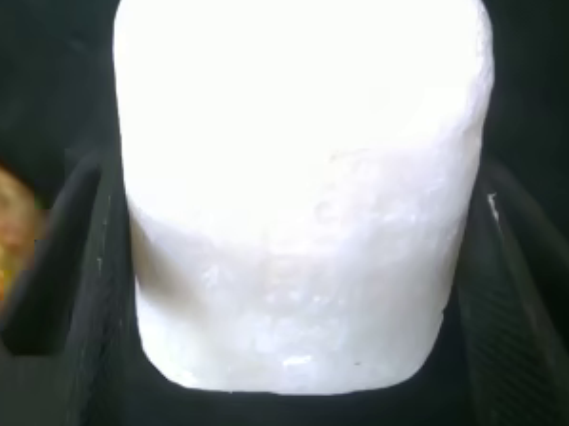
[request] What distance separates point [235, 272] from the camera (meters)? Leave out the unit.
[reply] 0.12
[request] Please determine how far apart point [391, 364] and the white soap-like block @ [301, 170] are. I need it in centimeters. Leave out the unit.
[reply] 5
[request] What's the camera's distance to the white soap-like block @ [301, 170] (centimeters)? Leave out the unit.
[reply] 10
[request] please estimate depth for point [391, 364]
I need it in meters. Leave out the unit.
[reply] 0.13
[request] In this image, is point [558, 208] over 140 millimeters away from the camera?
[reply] Yes.
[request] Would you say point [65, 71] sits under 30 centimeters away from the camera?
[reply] Yes.
